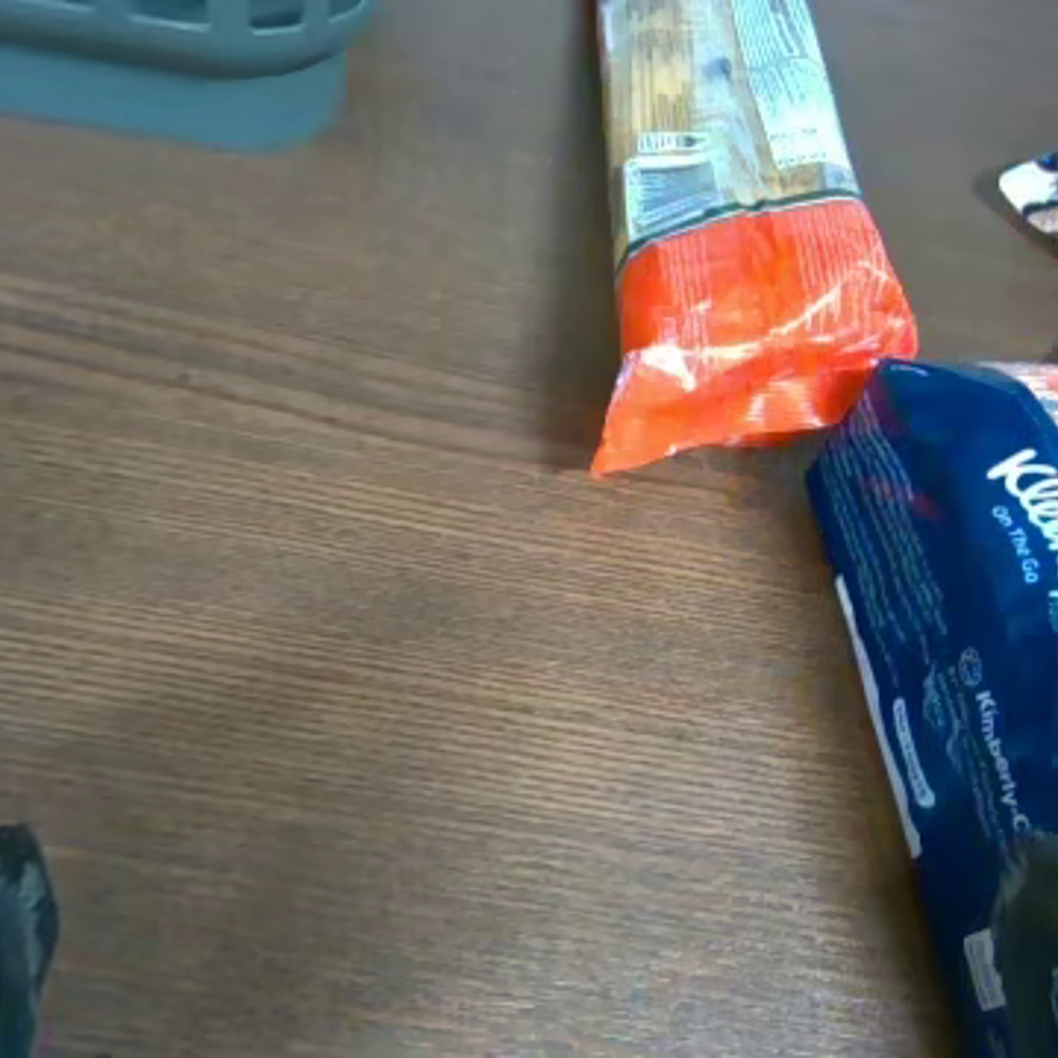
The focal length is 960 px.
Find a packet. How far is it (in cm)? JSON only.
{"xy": [765, 310], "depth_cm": 23.5}
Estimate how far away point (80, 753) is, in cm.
19.4
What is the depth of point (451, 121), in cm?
34.4
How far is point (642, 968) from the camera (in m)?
0.192
